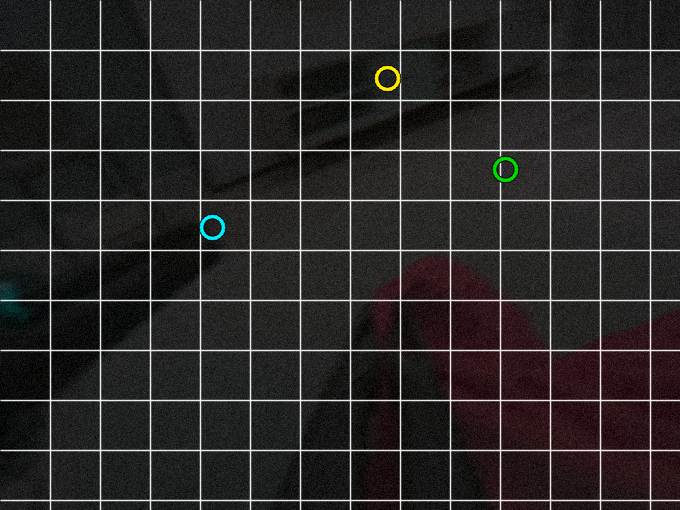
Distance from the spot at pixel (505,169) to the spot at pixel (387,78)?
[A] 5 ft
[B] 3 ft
B

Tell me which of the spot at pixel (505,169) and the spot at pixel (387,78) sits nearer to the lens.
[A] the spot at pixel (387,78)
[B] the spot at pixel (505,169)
B

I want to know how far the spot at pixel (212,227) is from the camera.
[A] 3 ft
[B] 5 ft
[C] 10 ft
B

